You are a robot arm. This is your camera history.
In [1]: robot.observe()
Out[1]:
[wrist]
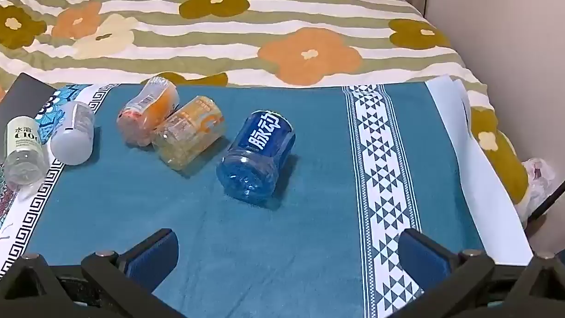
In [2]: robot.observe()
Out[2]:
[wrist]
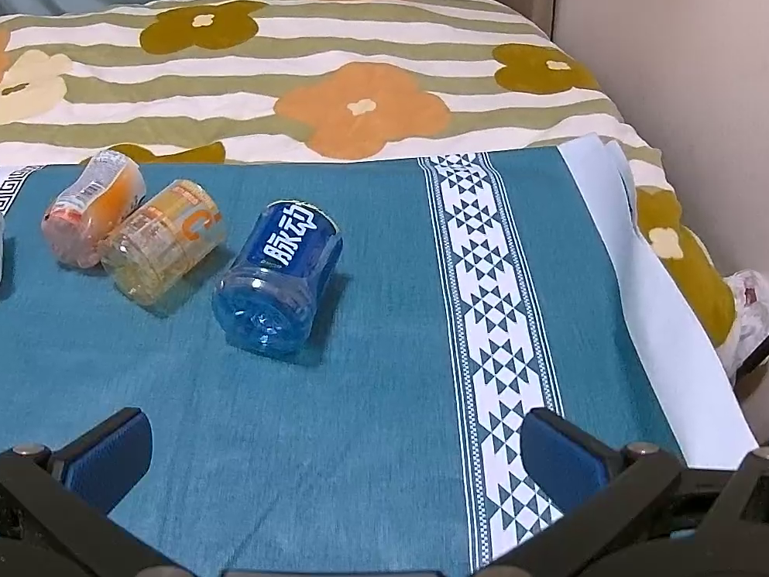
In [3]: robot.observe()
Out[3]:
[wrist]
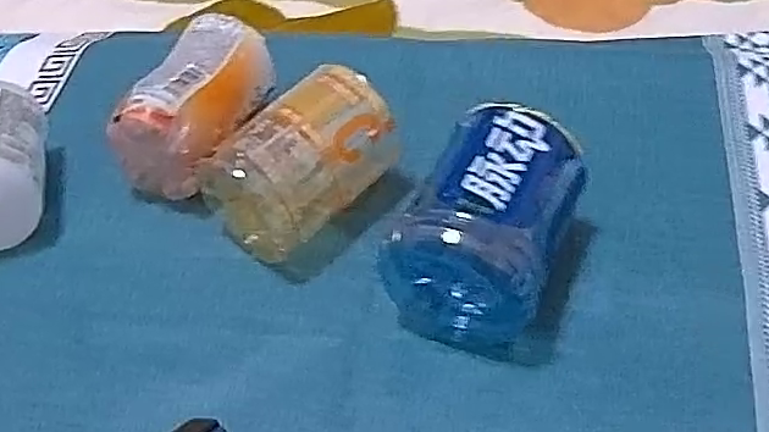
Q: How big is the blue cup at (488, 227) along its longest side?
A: About 10.3 cm.
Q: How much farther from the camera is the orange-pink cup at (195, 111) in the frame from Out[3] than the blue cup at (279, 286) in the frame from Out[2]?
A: 7.1 cm.
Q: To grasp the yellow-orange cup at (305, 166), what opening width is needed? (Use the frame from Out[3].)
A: About 5.8 cm.
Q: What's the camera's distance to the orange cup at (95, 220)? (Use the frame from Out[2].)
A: About 39.9 cm.
